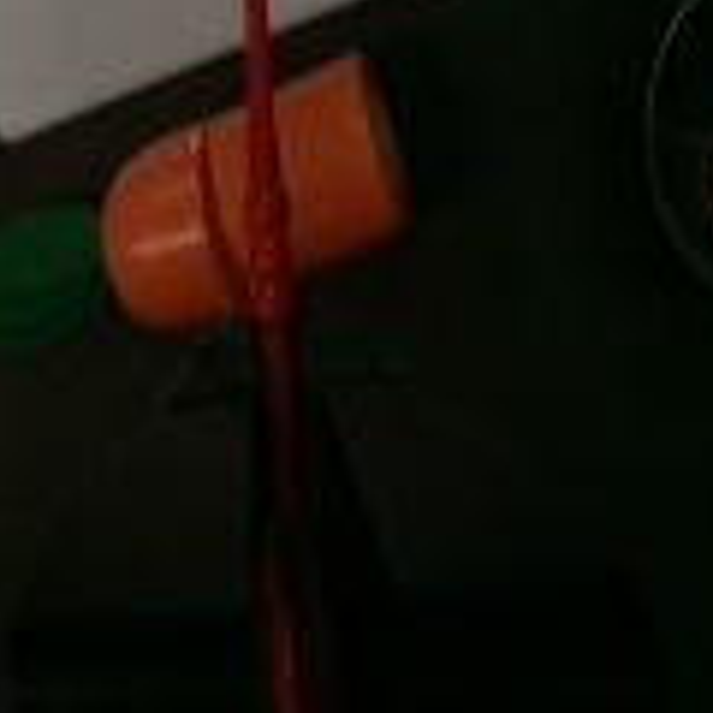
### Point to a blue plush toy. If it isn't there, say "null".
null

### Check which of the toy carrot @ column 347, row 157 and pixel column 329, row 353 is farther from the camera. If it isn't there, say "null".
The toy carrot @ column 347, row 157 is further.

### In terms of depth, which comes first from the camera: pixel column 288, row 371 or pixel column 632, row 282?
Going with pixel column 288, row 371.

